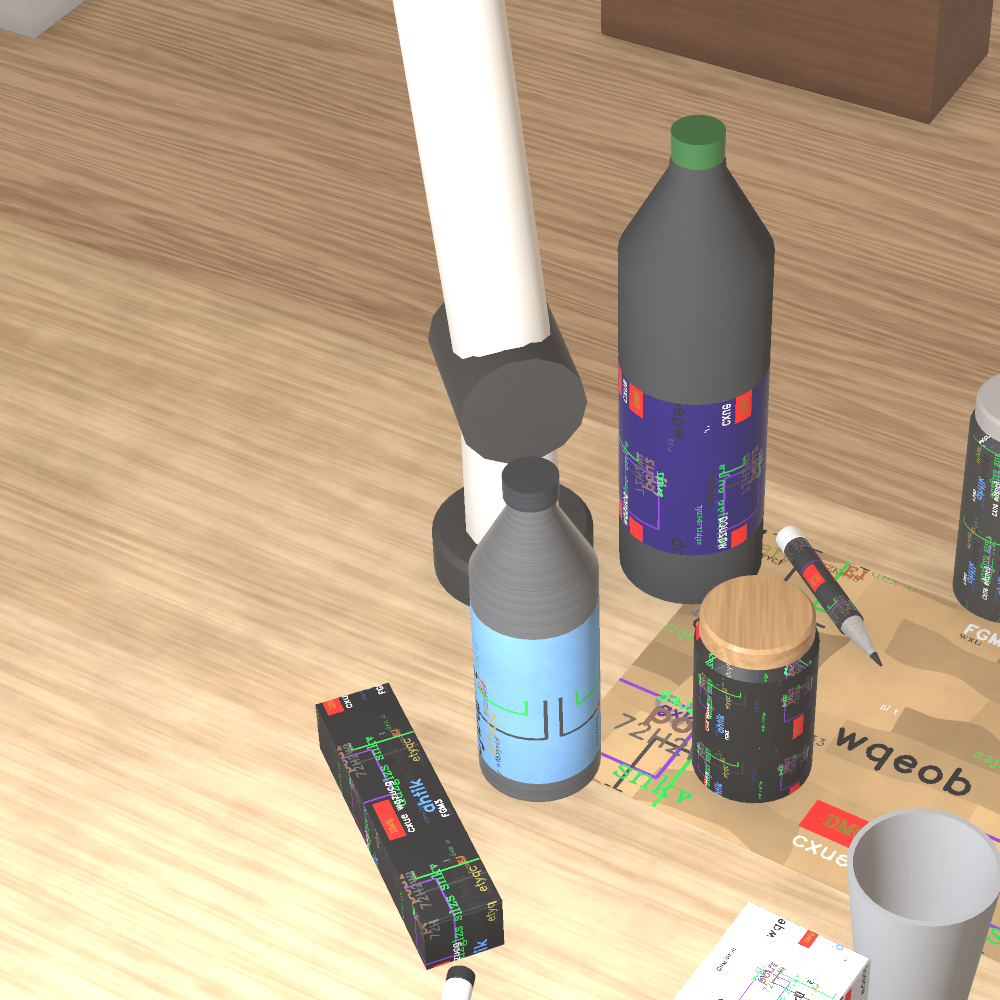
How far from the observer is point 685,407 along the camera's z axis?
1519 mm

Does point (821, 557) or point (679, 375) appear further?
point (821, 557)

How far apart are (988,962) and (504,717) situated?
0.948ft

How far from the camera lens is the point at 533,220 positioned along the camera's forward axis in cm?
147.3

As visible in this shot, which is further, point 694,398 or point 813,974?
point 694,398

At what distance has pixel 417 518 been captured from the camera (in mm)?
1688

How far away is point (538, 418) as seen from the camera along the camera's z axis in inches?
60.16

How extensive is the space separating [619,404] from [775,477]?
1.548 metres

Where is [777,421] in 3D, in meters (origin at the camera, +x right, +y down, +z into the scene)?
(0.329, -0.093, 3.170)

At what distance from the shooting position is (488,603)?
1.414 m

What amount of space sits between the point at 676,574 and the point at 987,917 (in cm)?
36.7

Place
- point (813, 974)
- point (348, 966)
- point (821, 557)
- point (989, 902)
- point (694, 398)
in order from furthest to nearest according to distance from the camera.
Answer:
point (821, 557), point (694, 398), point (348, 966), point (989, 902), point (813, 974)

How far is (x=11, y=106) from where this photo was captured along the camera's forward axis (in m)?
3.751

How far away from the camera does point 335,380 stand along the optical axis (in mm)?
1797

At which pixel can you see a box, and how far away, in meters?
(410, 826), 1.441 meters

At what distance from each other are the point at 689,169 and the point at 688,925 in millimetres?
407

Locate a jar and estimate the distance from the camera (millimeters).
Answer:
(754, 689), 1428 millimeters

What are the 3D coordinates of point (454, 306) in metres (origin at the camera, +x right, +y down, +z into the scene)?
(-0.025, -0.108, 1.497)

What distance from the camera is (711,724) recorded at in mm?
1461
